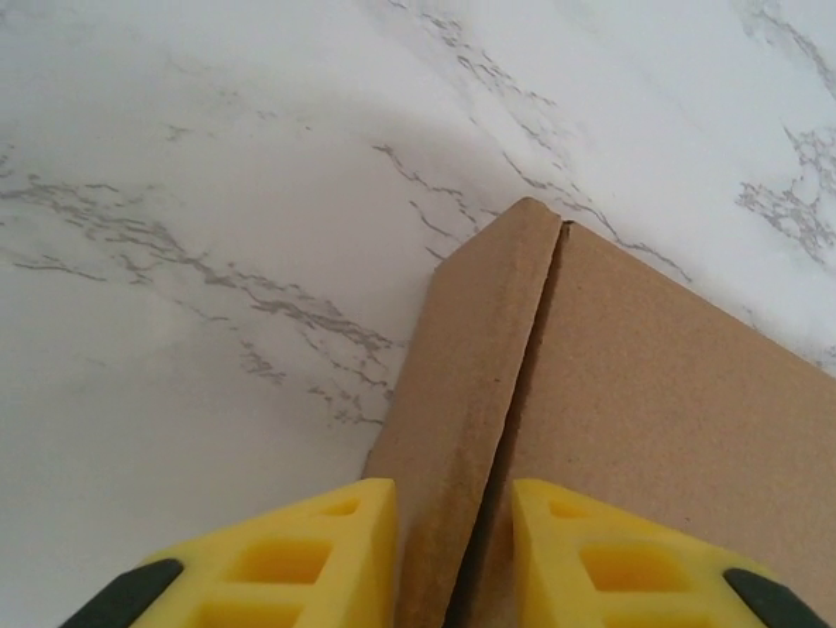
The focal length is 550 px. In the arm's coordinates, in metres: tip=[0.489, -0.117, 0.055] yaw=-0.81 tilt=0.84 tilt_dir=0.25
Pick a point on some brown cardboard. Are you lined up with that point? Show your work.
Brown cardboard: pixel (439, 438)
Spot straight below the gripper: (453, 508)
Gap right in the picture ≈ -0.001 m
Gap up in the picture ≈ 0.012 m
Picture right, in the arm's axes = (cos(yaw), sin(yaw)) = (cos(-0.81), sin(-0.81)) = (0.689, -0.724)
Picture up, in the arm's axes = (-sin(yaw), cos(yaw)) = (0.724, 0.689)
Move = gap right · picture right + gap up · picture up = -0.001 · (0.689, -0.724) + 0.012 · (0.724, 0.689) = (0.008, 0.009) m
Goal = tip + move = (0.489, -0.117) + (0.008, 0.009) = (0.497, -0.108) m
Length of the move = √(0.008² + 0.009²) = 0.012 m
Lined up (within 0.02 m)? 0.012 < 0.02, so yes
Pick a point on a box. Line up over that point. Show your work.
Box: pixel (564, 366)
Spot straight below the gripper: (453, 508)
Gap right in the picture ≈ 0.020 m
Gap up in the picture ≈ 0.025 m
Picture right, in the arm's axes = (cos(yaw), sin(yaw)) = (cos(-0.81), sin(-0.81)) = (0.689, -0.724)
Picture up, in the arm's axes = (-sin(yaw), cos(yaw)) = (0.724, 0.689)
Move = gap right · picture right + gap up · picture up = 0.020 · (0.689, -0.724) + 0.025 · (0.724, 0.689) = (0.032, 0.003) m
Goal = tip + move = (0.489, -0.117) + (0.032, 0.003) = (0.521, -0.114) m
Length of the move = √(0.032² + 0.003²) = 0.032 m
Lined up before the move (within 0.02 m)? 0.032 ≥ 0.02, so no
